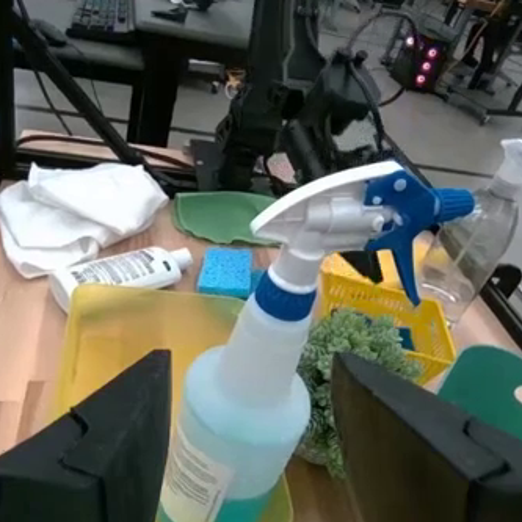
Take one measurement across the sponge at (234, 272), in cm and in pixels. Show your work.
Physical span: about 6.5 cm
Edges: (202, 267), (252, 275)
Apparent span = sqrt((252 - 202)^2 + (275 - 267)^2) = 51 px
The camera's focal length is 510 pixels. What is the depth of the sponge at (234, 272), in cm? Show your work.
Distance from the camera = focal length * physical span / apparent span = 510 * 6.5 / 51 = 65.0 cm
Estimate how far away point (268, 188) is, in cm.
84.8
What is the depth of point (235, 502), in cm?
34.8
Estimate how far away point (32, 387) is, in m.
0.49
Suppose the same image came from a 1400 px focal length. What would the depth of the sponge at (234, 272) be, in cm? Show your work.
Distance from the camera = focal length * physical span / apparent span = 1400 * 6.5 / 51 = 178.4 cm
